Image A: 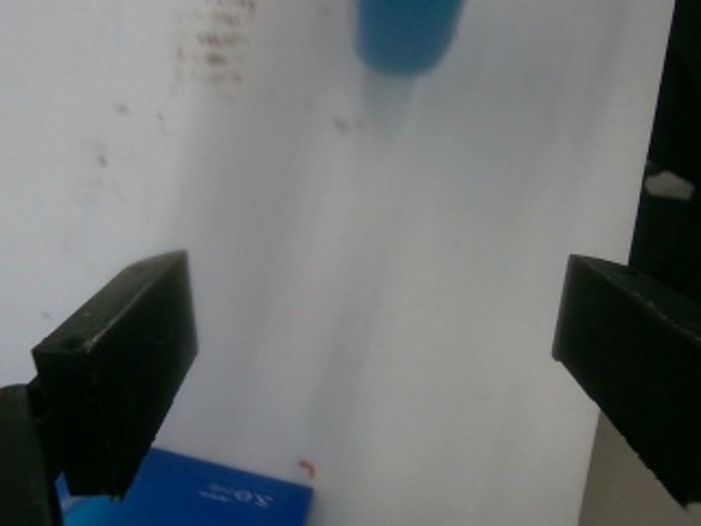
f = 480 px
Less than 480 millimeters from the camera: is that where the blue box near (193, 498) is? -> Yes
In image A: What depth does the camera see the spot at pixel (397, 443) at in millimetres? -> 257 millimeters
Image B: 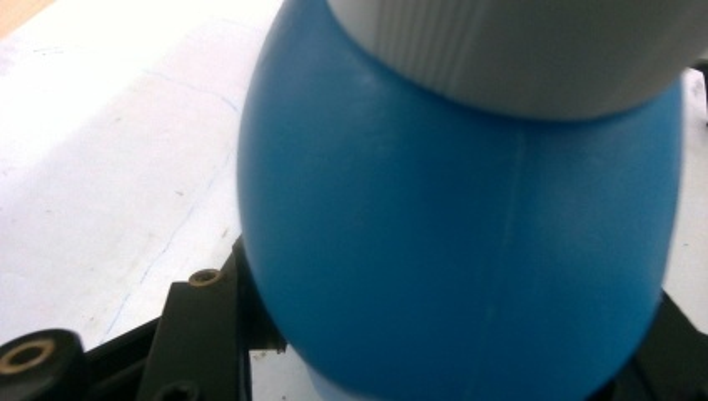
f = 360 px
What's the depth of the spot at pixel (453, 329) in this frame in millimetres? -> 58 millimeters
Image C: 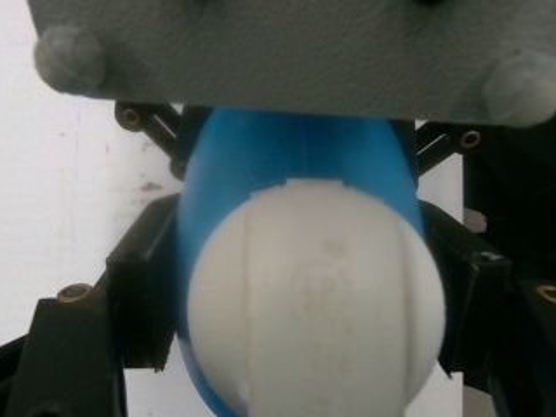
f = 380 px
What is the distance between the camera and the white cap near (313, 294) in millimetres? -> 55 millimeters
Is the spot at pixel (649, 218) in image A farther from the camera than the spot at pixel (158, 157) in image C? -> Yes
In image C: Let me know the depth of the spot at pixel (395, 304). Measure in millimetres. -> 57 millimeters
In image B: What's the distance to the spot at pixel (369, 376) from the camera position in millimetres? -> 63 millimeters
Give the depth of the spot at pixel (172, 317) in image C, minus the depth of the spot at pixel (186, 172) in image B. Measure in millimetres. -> -139 millimeters
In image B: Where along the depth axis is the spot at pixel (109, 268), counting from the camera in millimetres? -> 192 millimeters
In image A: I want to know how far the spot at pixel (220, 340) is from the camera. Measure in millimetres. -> 260 millimeters
